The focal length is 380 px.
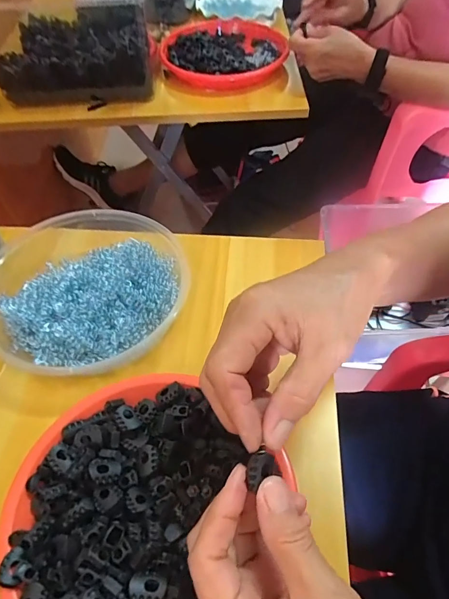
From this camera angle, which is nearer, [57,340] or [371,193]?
[57,340]

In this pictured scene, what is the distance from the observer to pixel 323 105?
735 millimetres

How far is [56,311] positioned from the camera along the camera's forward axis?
337mm

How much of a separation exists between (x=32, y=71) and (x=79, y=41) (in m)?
0.190

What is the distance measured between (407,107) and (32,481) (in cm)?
73.8

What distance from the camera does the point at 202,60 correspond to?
728 millimetres

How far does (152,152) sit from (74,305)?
0.647 meters

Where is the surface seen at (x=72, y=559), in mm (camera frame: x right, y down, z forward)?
(-93, 160, 219)

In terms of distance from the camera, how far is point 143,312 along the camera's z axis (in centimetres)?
35.8

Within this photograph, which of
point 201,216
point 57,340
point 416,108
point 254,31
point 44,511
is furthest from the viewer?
point 201,216

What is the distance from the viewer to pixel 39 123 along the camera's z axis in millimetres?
705

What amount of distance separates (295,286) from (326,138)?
70.2cm

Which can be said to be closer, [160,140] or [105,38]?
[105,38]

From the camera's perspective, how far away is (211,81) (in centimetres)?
70.4

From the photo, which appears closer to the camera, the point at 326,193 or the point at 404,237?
the point at 404,237

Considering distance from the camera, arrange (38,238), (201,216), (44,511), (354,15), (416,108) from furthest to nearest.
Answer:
(201,216) → (354,15) → (416,108) → (38,238) → (44,511)

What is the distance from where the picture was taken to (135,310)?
1.169 feet

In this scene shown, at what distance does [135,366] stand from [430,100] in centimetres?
65.2

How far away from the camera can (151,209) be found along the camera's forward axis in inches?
47.63

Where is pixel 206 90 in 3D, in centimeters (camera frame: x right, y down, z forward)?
(-2.9, -35.7, 71.6)

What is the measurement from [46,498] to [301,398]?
185 mm

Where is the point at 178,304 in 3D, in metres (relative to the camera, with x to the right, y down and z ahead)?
(-0.042, 0.008, 0.358)

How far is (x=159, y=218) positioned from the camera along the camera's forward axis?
4.053 feet
